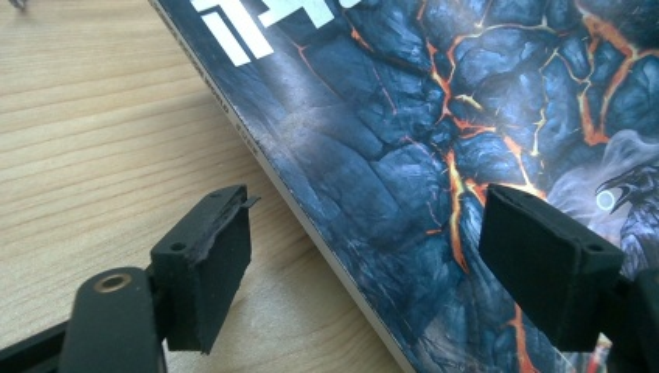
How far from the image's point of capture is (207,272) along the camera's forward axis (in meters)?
0.064

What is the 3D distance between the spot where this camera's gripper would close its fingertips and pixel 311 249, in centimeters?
3.1

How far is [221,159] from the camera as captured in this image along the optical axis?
5.70 inches

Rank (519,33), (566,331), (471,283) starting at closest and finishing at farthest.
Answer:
(566,331), (471,283), (519,33)

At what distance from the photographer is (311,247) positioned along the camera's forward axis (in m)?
0.132

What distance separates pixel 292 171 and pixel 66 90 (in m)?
0.120

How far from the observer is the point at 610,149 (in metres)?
0.119

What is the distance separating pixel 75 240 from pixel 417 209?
4.49 inches

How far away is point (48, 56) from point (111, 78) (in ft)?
0.096

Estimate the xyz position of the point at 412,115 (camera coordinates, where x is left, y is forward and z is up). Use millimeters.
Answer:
(-30, 119, 25)

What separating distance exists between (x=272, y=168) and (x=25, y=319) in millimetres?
85

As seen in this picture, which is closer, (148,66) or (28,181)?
(28,181)

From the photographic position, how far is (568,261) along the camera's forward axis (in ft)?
0.203

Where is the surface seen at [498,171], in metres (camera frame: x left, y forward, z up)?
(-0.057, 0.112, 0.005)

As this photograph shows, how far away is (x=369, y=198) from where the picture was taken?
0.331 ft

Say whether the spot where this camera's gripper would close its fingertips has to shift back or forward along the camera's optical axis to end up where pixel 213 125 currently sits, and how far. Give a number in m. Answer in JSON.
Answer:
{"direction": "forward", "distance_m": 0.042}

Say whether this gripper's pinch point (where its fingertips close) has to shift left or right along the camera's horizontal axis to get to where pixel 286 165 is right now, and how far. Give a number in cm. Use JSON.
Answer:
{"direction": "left", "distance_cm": 2.3}

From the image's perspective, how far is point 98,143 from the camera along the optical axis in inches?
5.33

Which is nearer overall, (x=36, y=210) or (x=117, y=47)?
(x=36, y=210)

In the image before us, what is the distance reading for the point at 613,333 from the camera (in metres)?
0.057

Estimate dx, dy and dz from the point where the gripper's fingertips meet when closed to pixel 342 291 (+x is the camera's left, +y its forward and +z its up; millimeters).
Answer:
(5, 13, -33)

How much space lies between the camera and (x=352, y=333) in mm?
117

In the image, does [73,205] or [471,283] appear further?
[73,205]

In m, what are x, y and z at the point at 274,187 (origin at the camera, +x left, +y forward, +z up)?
(0.023, 0.143, -0.001)

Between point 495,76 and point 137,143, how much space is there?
5.81 inches

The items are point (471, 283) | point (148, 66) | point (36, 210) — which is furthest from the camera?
point (148, 66)
